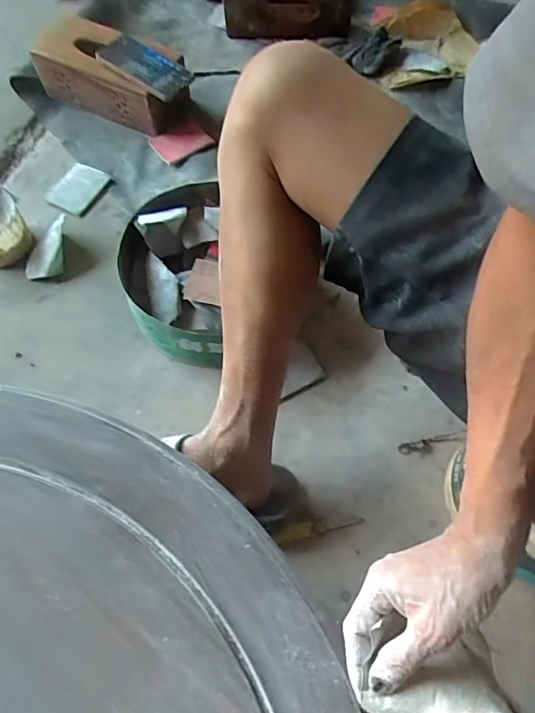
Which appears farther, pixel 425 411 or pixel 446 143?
pixel 425 411

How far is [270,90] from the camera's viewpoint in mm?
413

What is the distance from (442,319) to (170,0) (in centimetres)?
112.2

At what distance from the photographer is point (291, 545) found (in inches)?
23.94

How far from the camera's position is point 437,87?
3.135 feet

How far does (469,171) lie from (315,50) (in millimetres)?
165

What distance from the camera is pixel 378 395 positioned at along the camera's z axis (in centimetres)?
70.1

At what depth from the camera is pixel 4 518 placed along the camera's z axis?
392 millimetres

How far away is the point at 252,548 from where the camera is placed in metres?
0.392

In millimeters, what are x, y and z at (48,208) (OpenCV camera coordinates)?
(-374, -253, 827)

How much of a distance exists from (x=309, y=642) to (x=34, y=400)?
307 millimetres

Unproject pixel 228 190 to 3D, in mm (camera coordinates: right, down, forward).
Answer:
(-37, -158, 461)

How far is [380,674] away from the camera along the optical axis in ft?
1.128

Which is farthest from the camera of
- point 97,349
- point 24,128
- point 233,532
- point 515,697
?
point 24,128

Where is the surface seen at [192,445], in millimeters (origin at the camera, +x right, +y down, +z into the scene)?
(-88, 104, 563)

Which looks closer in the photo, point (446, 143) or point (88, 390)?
point (446, 143)

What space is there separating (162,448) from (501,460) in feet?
0.890

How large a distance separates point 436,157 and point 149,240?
443mm

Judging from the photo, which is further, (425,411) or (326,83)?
(425,411)

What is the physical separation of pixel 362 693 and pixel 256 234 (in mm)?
381

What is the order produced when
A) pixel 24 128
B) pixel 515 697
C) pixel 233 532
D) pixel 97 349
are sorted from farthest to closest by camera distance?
pixel 24 128 > pixel 97 349 > pixel 515 697 > pixel 233 532

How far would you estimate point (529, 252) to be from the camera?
31.4cm

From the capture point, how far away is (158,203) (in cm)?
73.9
